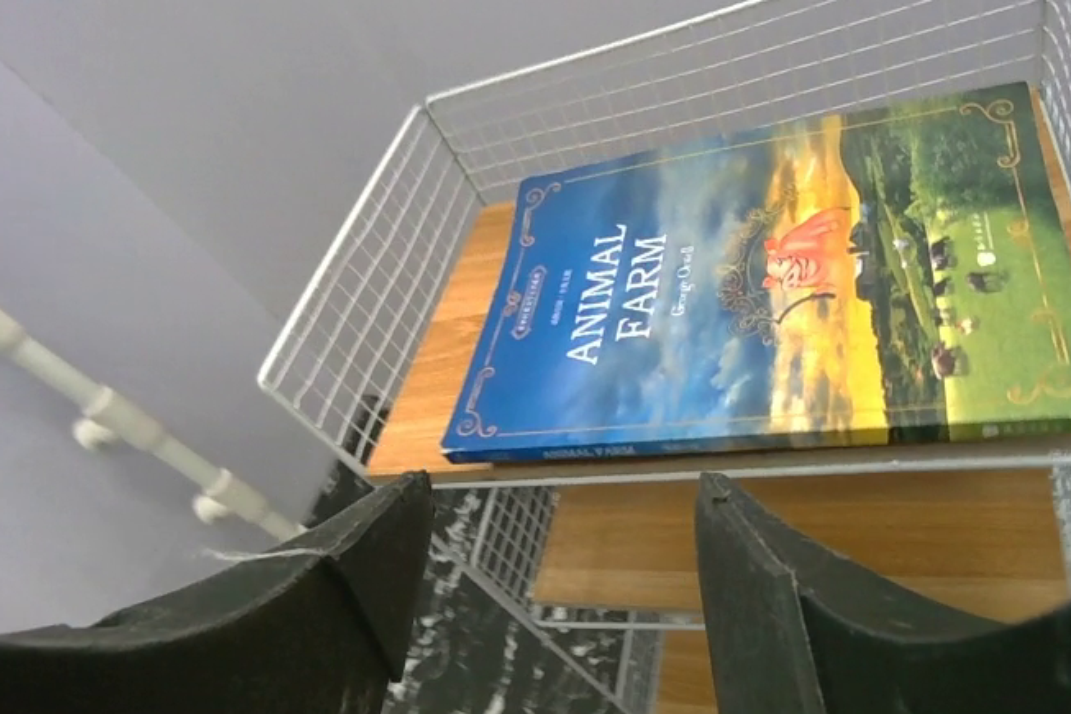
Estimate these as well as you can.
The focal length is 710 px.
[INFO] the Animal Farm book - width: 0.207 metres
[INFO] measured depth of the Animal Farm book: 0.248 metres
